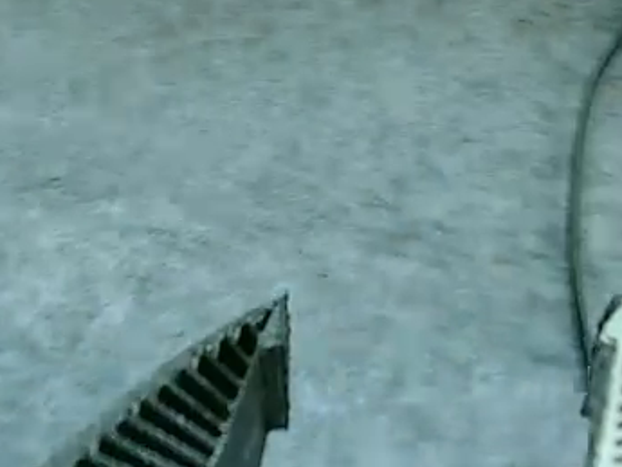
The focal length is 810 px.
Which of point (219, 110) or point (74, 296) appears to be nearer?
point (74, 296)

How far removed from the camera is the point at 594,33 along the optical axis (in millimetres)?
254

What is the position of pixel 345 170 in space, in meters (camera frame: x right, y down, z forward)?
(0.010, -0.018, 0.228)

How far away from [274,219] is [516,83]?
8.6 centimetres

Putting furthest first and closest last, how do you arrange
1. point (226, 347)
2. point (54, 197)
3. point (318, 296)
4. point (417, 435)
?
point (54, 197) → point (318, 296) → point (417, 435) → point (226, 347)

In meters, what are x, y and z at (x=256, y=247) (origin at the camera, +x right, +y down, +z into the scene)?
(-0.014, 0.004, 0.216)

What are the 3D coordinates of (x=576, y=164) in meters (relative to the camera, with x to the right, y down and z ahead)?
(0.072, -0.018, 0.218)

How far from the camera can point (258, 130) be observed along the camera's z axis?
0.24 meters

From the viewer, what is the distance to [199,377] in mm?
107

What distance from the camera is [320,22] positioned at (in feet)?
0.86

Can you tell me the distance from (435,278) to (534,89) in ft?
0.24

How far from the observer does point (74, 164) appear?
234 millimetres

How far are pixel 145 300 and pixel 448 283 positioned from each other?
0.08 meters

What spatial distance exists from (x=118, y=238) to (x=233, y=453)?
12.7 centimetres

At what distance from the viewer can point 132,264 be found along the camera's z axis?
0.21 meters

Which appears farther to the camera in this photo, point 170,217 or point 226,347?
point 170,217

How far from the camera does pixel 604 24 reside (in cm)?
25.6

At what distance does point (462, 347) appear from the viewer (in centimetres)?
19.7

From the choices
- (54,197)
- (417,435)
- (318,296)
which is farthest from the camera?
(54,197)

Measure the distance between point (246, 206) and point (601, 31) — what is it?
0.13 m

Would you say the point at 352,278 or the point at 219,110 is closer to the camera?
the point at 352,278

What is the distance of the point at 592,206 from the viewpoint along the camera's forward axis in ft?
0.71

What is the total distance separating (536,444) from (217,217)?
0.325ft
